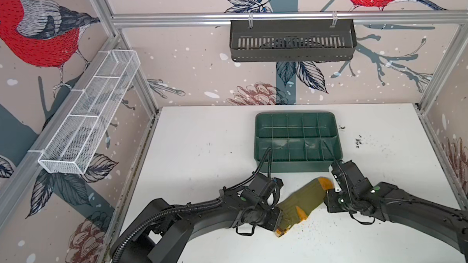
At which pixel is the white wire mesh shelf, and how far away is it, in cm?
(85, 111), 78.7 cm
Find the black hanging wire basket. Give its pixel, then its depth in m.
(252, 40), 0.952 m
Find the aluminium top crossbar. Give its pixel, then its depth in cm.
(119, 19), 93.8 cm
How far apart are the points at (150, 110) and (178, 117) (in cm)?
12.7
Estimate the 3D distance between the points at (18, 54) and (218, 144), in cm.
62.5
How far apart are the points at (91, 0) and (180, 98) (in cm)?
46.7
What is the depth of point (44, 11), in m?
0.70
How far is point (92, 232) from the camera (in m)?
0.86
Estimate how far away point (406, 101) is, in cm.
124.8
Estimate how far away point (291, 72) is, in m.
1.15
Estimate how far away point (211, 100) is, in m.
1.23
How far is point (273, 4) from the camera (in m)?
0.94
